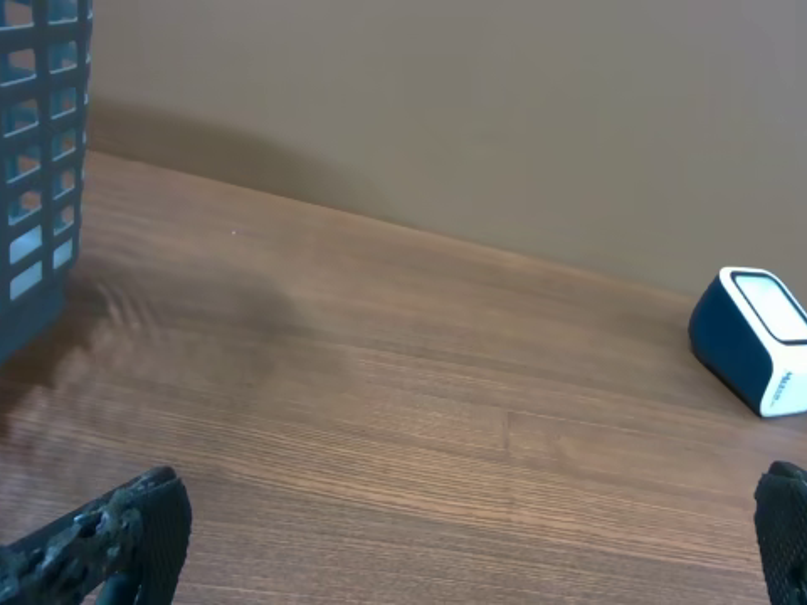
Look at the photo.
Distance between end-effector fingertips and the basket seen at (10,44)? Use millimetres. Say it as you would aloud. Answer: two hundred seventy-eight millimetres
